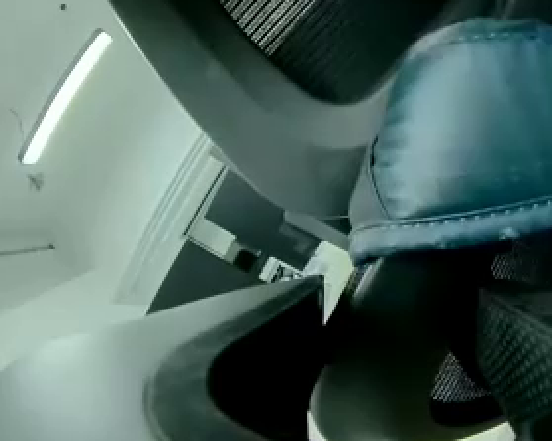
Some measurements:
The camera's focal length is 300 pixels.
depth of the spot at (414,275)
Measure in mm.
85 millimeters
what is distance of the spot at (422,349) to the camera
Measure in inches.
3.5 inches
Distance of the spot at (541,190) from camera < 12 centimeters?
yes
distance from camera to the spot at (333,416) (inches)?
3.7 inches
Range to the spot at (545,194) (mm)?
58 millimeters
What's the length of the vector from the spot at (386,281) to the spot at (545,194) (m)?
0.054 meters
